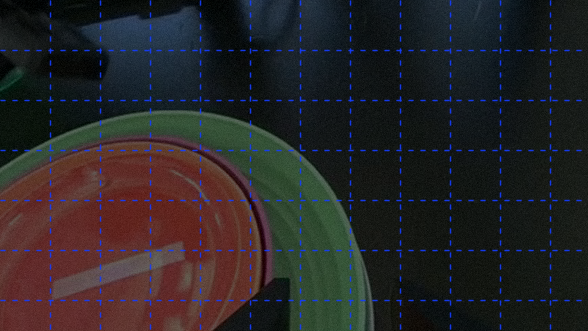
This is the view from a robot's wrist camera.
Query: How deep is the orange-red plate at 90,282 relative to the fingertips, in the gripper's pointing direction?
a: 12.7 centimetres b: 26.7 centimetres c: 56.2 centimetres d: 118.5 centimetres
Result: a
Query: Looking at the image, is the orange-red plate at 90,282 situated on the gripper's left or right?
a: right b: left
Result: b
